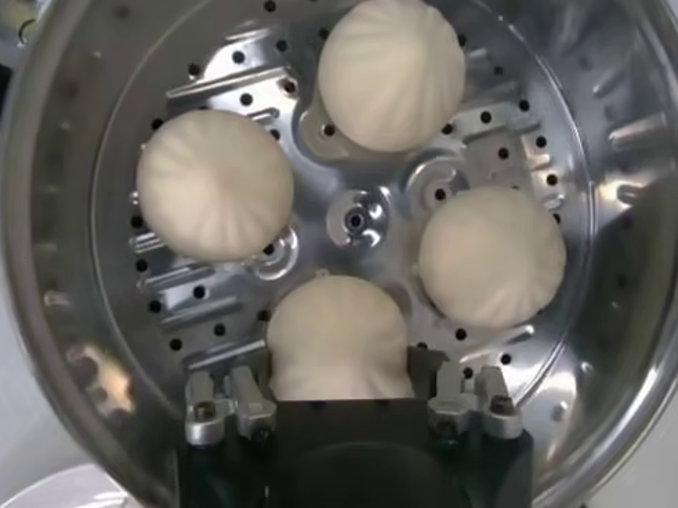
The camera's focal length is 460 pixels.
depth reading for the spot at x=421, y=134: 23.0 cm
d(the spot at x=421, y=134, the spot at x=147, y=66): 14.5 cm
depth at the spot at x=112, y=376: 21.0 cm
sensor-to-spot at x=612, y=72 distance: 22.3 cm
